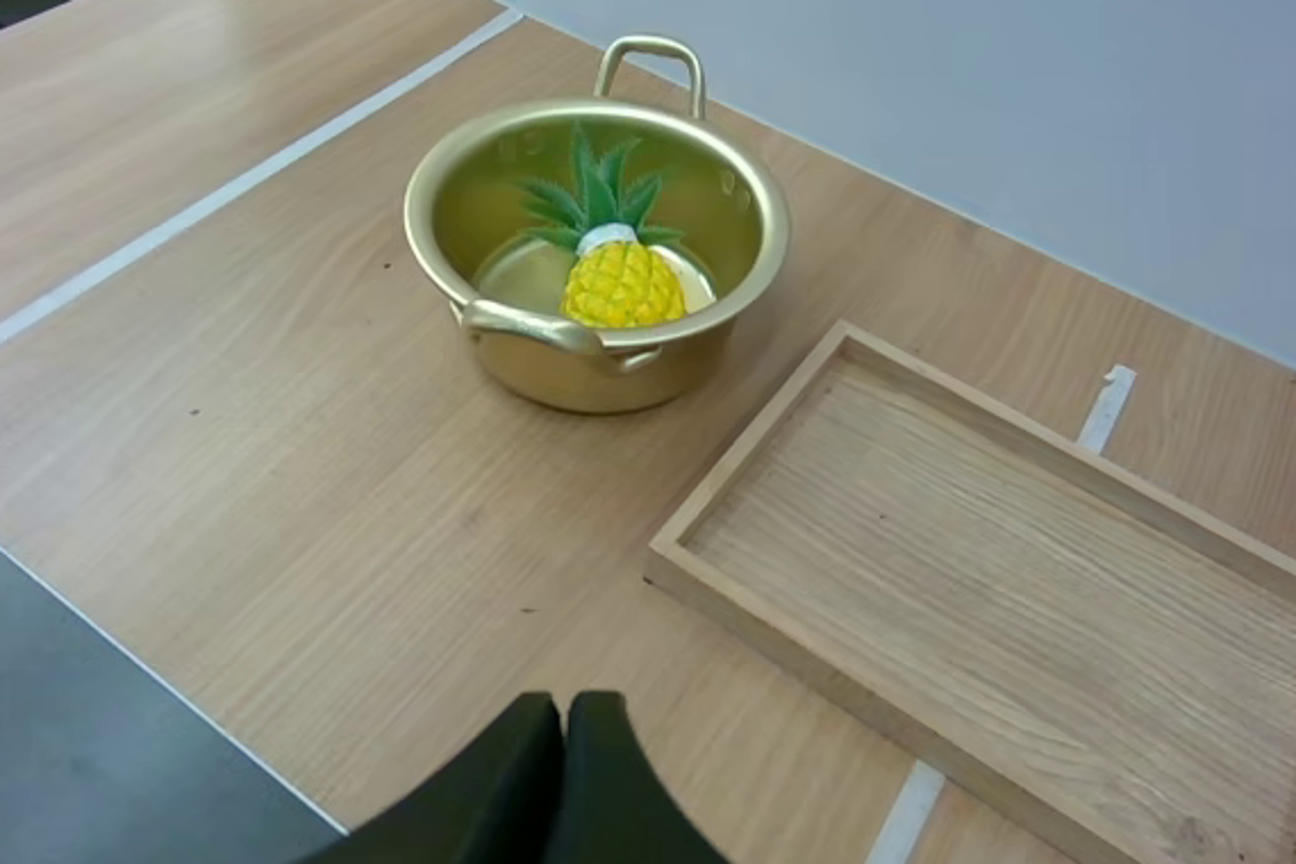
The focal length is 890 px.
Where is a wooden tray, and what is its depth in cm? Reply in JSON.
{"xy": [717, 533], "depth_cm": 36.4}
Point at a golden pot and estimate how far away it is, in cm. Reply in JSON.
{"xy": [594, 376], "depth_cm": 36.3}
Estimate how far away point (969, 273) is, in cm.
48.3
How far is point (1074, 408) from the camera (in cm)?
43.3
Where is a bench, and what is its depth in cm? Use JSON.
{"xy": [276, 505], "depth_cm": 36.3}
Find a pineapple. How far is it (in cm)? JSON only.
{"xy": [626, 283], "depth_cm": 37.5}
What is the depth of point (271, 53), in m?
0.546
